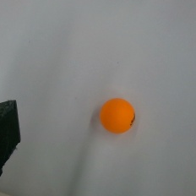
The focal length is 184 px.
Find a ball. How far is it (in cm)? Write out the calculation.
Pixel: (117, 116)
Edges: (99, 116), (134, 116)
Size in pixels = 134 − 99 = 35 px
True size ≈ 3.9 cm
Distance = focal length × true size ÷ size in pixels = 184 × 3.9 ÷ 35 = 20.5 cm
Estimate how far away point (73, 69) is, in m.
0.25
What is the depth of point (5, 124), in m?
0.07
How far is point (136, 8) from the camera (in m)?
0.26
